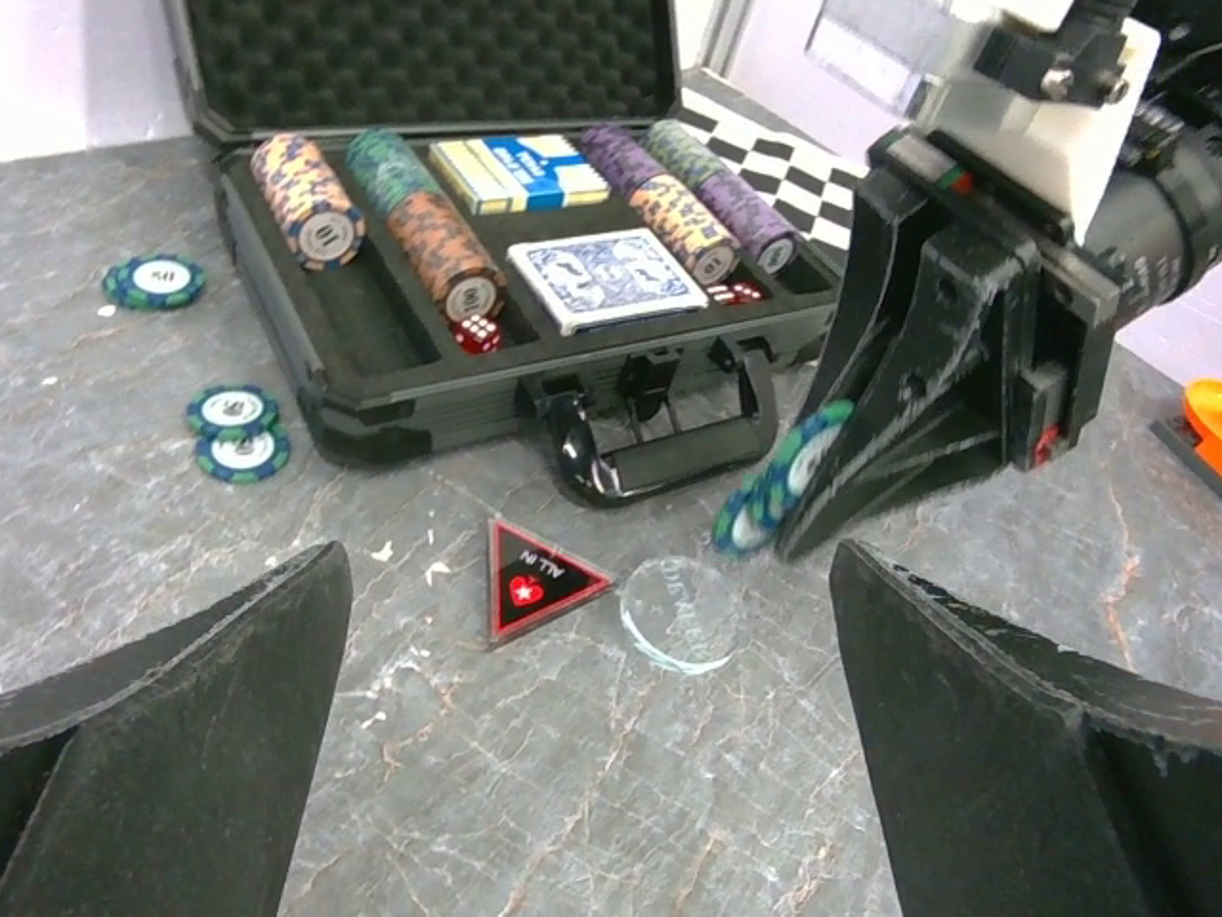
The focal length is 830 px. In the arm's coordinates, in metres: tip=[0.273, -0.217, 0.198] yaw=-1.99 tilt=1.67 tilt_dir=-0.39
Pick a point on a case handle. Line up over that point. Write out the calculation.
Case handle: at (610, 478)
Where the gripper would land: (474, 903)
Offset right in the picture ≈ 0.043 m
Offset up in the picture ≈ 0.184 m
Picture right, in the arm's axes = (cos(yaw), sin(yaw)) = (cos(-1.99), sin(-1.99)) = (-0.407, -0.913)
Picture up, in the arm's axes = (-sin(yaw), cos(yaw)) = (0.913, -0.407)
Move = offset right × picture right + offset up × picture up = 0.043 × (-0.407, -0.913) + 0.184 × (0.913, -0.407) = (0.150, -0.114) m
New position = tip + move = (0.273, -0.217) + (0.150, -0.114) = (0.423, -0.331) m
Distance to move = √(0.150² + (-0.114)²) = 0.188 m
Lined up to begin with (within 0.02 m)? 0.188 ≥ 0.02, so no
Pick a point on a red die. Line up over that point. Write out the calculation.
Red die: at (474, 333)
Where the gripper would land: (474, 903)
Offset right in the picture ≈ -0.032 m
Offset up in the picture ≈ 0.237 m
Picture right, in the arm's axes = (cos(yaw), sin(yaw)) = (cos(-1.99), sin(-1.99)) = (-0.407, -0.913)
Picture up, in the arm's axes = (-sin(yaw), cos(yaw)) = (0.913, -0.407)
Move = offset right × picture right + offset up × picture up = -0.032 × (-0.407, -0.913) + 0.237 × (0.913, -0.407) = (0.229, -0.067) m
New position = tip + move = (0.273, -0.217) + (0.229, -0.067) = (0.502, -0.284) m
Distance to move = √(0.229² + (-0.067)²) = 0.239 m
Lined up to begin with (within 0.02 m)? 0.239 ≥ 0.02, so no
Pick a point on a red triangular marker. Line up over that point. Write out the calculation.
Red triangular marker: at (541, 581)
Where the gripper would land: (474, 903)
Offset right in the picture ≈ 0.015 m
Offset up in the picture ≈ 0.129 m
Picture right, in the arm's axes = (cos(yaw), sin(yaw)) = (cos(-1.99), sin(-1.99)) = (-0.407, -0.913)
Picture up, in the arm's axes = (-sin(yaw), cos(yaw)) = (0.913, -0.407)
Move = offset right × picture right + offset up × picture up = 0.015 × (-0.407, -0.913) + 0.129 × (0.913, -0.407) = (0.112, -0.066) m
New position = tip + move = (0.273, -0.217) + (0.112, -0.066) = (0.385, -0.283) m
Distance to move = √(0.112² + (-0.066)²) = 0.130 m
Lined up to begin with (within 0.02 m)? 0.130 ≥ 0.02, so no
